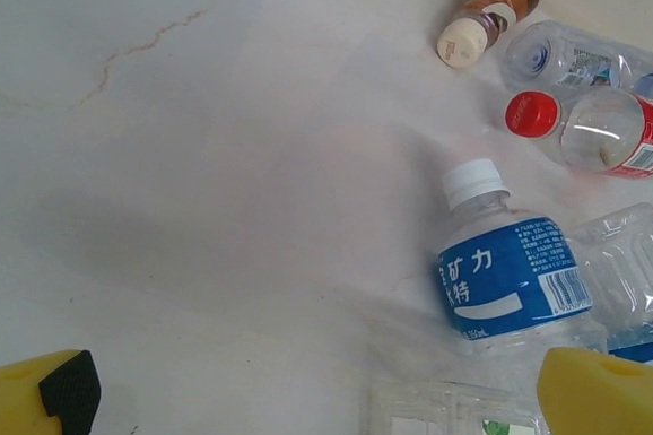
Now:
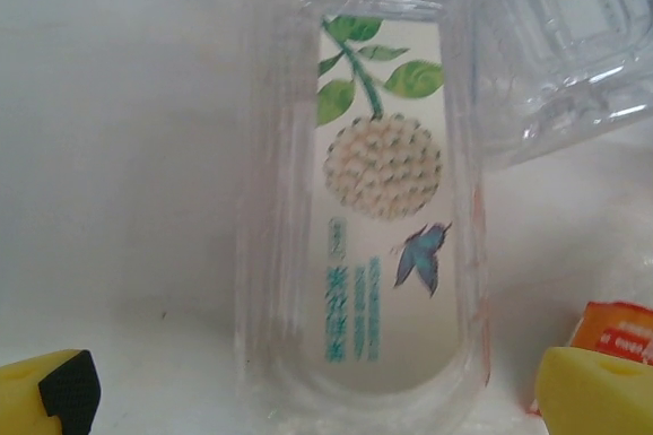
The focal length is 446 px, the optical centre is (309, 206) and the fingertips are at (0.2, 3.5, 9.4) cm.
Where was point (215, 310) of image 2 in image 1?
out of view
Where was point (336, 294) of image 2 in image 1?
out of view
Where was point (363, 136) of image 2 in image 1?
out of view
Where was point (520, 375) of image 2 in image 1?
out of view
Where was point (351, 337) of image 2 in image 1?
out of view
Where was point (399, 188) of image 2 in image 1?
out of view
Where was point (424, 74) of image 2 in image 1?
out of view
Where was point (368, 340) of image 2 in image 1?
out of view
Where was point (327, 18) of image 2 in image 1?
[485, 422]
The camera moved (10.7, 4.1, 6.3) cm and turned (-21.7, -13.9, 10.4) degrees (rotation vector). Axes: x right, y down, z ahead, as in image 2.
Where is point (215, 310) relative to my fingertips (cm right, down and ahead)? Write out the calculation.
Match in image 1: out of view, so can't triangulate
Depth by eye ≈ 13.9 cm
Right of the camera = (x - centre x) × depth / focal length = (215 - 309) × 13.9 / 446 = -2.9 cm
Down from the camera = (y - centre y) × depth / focal length = (310 - 206) × 13.9 / 446 = 3.2 cm
From the fingertips = (right, down, depth) - fingertips = (-2.9, 3.2, 13.9) - (0.2, 3.5, 9.4) = (-3.1, -0.3, 4.5) cm
Between the fingers? no
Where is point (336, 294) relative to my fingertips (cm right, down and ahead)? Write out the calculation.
Match in image 1: out of view, so can't triangulate
Depth by eye ≈ 8.7 cm
Right of the camera = (x - centre x) × depth / focal length = (336 - 309) × 8.7 / 446 = 0.5 cm
Down from the camera = (y - centre y) × depth / focal length = (294 - 206) × 8.7 / 446 = 1.7 cm
From the fingertips = (right, down, depth) - fingertips = (0.5, 1.7, 8.7) - (0.2, 3.5, 9.4) = (0.3, -1.8, -0.7) cm
Between the fingers? no
